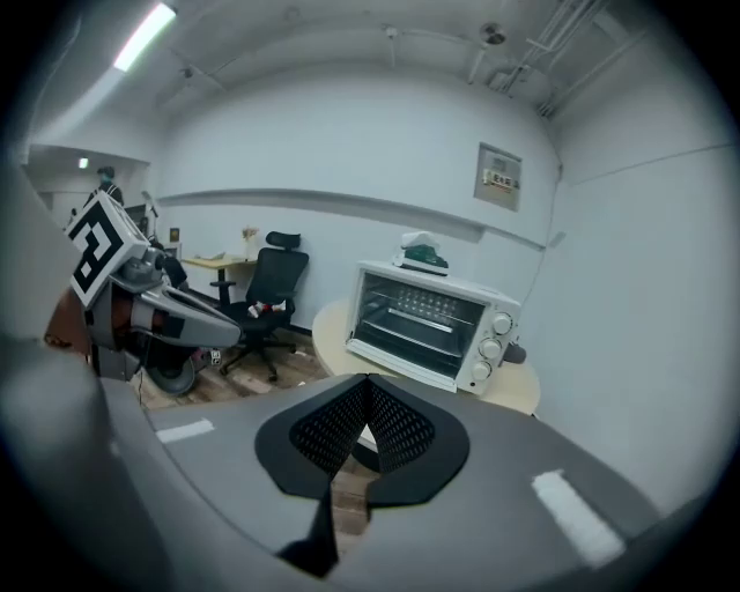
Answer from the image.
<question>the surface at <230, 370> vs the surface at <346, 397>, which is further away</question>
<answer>surface at <230, 370></answer>
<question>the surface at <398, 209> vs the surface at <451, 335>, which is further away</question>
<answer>surface at <398, 209></answer>
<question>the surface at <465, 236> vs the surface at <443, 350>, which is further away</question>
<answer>surface at <465, 236></answer>
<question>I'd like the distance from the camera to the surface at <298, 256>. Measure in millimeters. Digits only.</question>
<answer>1524</answer>
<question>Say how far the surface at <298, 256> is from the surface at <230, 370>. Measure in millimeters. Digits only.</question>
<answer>1117</answer>
